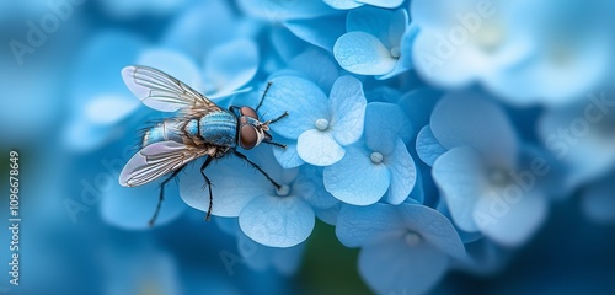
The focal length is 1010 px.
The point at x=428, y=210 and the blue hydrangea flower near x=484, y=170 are 0.005m apart.
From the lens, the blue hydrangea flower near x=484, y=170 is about 0.072m away.
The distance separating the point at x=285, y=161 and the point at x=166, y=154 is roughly 0.009m.
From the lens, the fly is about 0.075m away.
